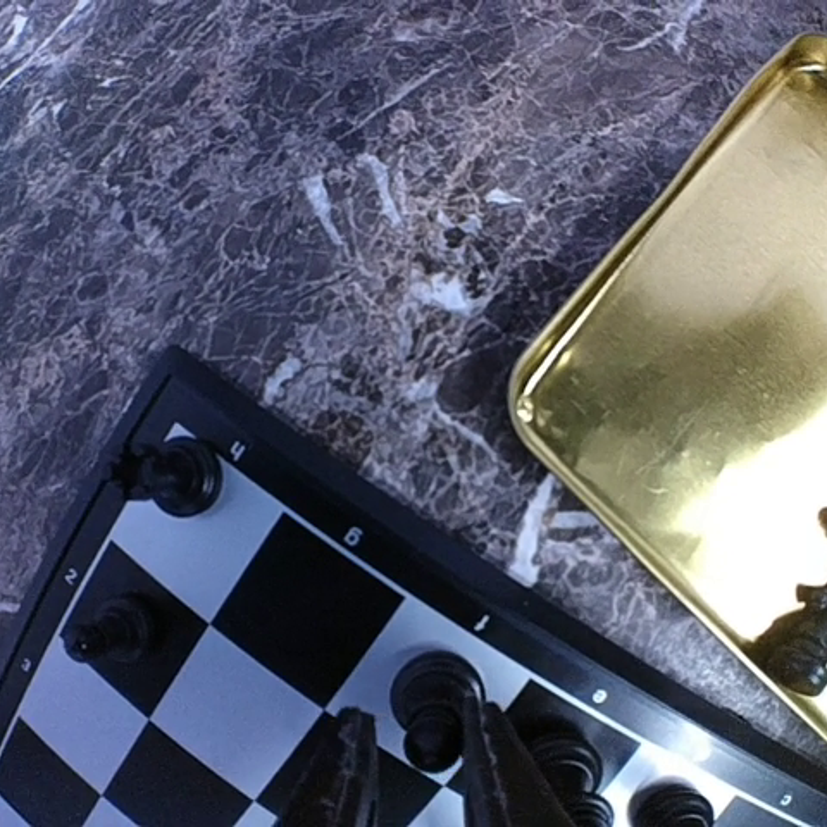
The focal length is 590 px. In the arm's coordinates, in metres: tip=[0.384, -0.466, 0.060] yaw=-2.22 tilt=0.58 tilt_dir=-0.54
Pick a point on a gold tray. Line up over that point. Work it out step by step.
Gold tray: pixel (758, 366)
Going straight down, the gripper lands at: (420, 726)
Offset right in the image ≈ 0.086 m
Offset up in the image ≈ 0.070 m
Image right, in the arm's axes = (cos(yaw), sin(yaw)) = (cos(-2.22), sin(-2.22)) = (-0.605, -0.797)
Image up, in the arm's axes = (-sin(yaw), cos(yaw)) = (0.797, -0.605)
Move = offset right × image right + offset up × image up = 0.086 × (-0.605, -0.797) + 0.070 × (0.797, -0.605) = (0.004, -0.111) m
Target = tip + move = (0.384, -0.466) + (0.004, -0.111) = (0.388, -0.577) m
Length of the move = √(0.004² + (-0.111)²) = 0.111 m
Lined up before moving (within 0.02 m)? 0.111 ≥ 0.02, so no
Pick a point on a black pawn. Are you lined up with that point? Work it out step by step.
Black pawn: pixel (119, 633)
Going straight down, the gripper lands at: (420, 726)
Offset right in the image ≈ -0.067 m
Offset up in the image ≈ 0.011 m
Image right, in the arm's axes = (cos(yaw), sin(yaw)) = (cos(-2.22), sin(-2.22)) = (-0.605, -0.797)
Image up, in the arm's axes = (-sin(yaw), cos(yaw)) = (0.797, -0.605)
Move = offset right × image right + offset up × image up = -0.067 × (-0.605, -0.797) + 0.011 × (0.797, -0.605) = (0.049, 0.047) m
Target = tip + move = (0.384, -0.466) + (0.049, 0.047) = (0.433, -0.419) m
Length of the move = √(0.049² + 0.047²) = 0.068 m
Lined up (within 0.02 m)? 0.068 ≥ 0.02, so no
